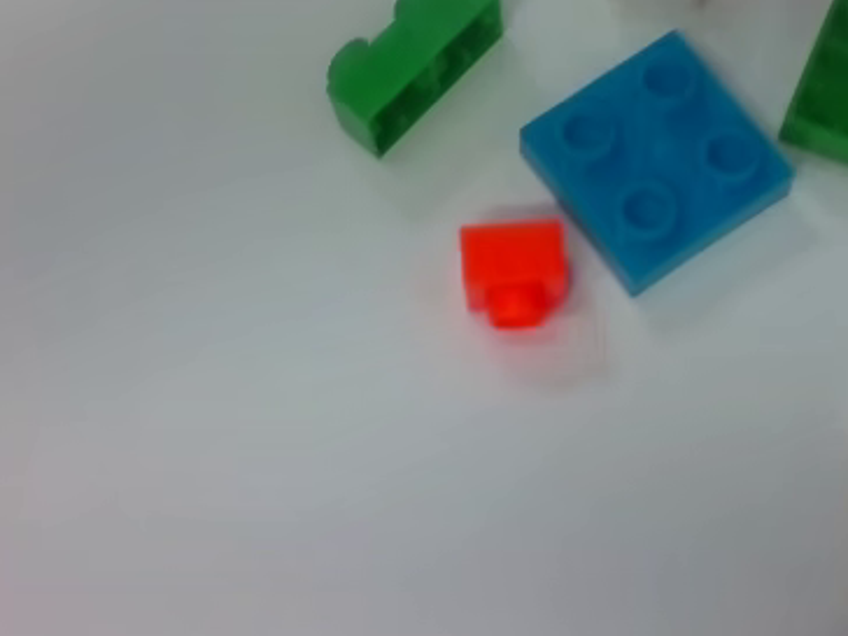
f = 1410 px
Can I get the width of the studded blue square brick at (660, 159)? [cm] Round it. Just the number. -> 3
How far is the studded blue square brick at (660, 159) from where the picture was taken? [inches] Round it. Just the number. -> 8
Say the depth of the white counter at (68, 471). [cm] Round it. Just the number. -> 21
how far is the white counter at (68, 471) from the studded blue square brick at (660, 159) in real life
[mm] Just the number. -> 100
